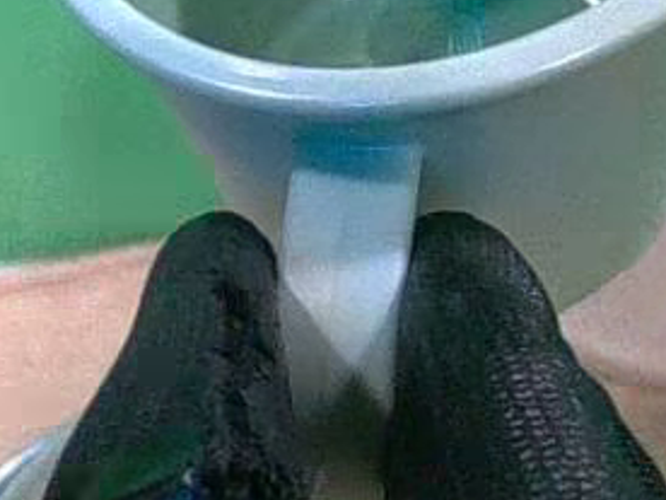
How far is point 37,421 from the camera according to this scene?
313 mm

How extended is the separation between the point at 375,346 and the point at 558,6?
0.304ft

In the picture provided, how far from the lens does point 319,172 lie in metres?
0.085

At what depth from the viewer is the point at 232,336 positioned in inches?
2.80

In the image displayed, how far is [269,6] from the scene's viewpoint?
158mm

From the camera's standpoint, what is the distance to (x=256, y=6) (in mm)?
156

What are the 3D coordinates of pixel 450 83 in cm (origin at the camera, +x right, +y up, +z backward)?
(0.9, 1.3, -7.9)

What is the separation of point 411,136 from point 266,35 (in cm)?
8.1

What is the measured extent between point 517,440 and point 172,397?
2.2cm

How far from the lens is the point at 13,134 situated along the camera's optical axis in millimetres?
317

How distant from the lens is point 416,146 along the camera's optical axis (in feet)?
0.278

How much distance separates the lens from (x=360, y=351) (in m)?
0.083

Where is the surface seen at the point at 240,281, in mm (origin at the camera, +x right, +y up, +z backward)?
(-7, -2, -77)

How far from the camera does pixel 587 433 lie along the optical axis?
0.064 m

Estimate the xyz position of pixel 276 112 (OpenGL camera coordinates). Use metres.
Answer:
(-0.005, 0.012, -0.082)
